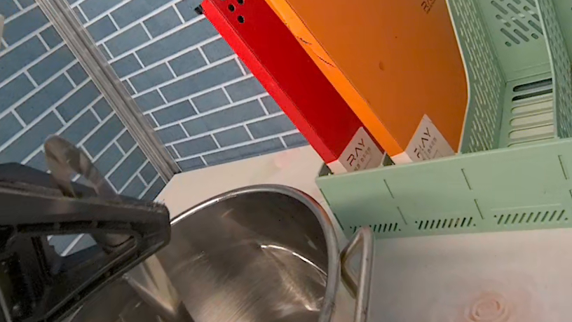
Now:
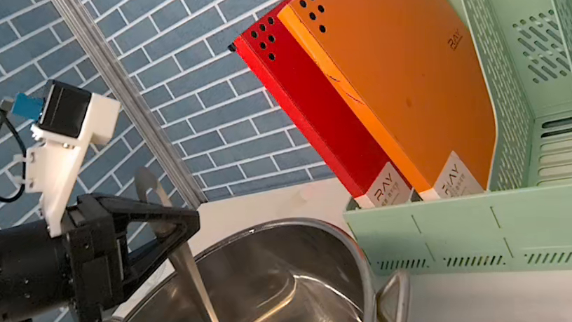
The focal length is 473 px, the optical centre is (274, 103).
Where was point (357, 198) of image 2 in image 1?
[329, 163]
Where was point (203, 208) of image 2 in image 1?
[176, 179]
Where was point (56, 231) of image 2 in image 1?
moved
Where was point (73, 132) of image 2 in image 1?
moved
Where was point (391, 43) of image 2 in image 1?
[363, 4]
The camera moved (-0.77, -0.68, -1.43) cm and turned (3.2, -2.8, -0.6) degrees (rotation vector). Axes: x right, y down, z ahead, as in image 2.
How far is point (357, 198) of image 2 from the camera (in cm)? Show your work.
Same point in image 1: (329, 163)
Lens distortion: small, but non-square pixels can throw off triangulation
Depth ≈ 51.9 cm
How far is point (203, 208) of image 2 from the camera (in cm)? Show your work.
Same point in image 1: (176, 179)
Lens distortion: small, but non-square pixels can throw off triangulation
Depth ≈ 100.5 cm
